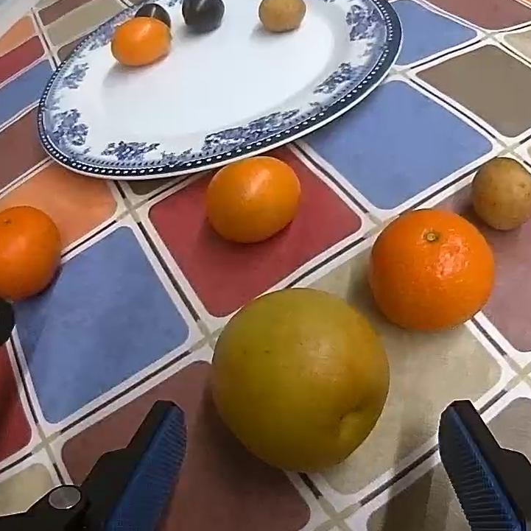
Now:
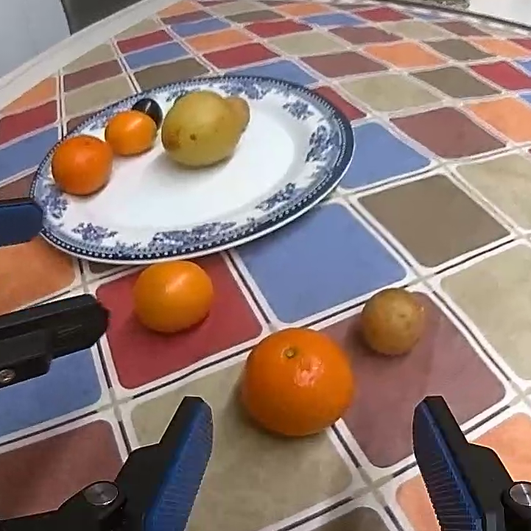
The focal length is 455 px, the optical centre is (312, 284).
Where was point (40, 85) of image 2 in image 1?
[15, 27]
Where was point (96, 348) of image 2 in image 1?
[168, 280]
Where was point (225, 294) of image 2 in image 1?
[310, 188]
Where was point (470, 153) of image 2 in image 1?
[510, 24]
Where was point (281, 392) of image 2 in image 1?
[426, 281]
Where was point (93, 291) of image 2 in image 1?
[142, 216]
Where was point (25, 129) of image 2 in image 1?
[10, 71]
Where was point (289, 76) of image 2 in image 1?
out of view
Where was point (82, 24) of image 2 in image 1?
out of view
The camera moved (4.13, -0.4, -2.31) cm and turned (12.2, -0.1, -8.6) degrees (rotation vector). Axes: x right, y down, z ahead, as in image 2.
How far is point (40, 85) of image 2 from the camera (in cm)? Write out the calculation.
Same point in image 1: (15, 27)
Lens distortion: too large to triangulate
Depth ≈ 41.6 cm
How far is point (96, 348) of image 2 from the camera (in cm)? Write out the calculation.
Same point in image 1: (168, 280)
Lens distortion: too large to triangulate
Depth ≈ 18.9 cm
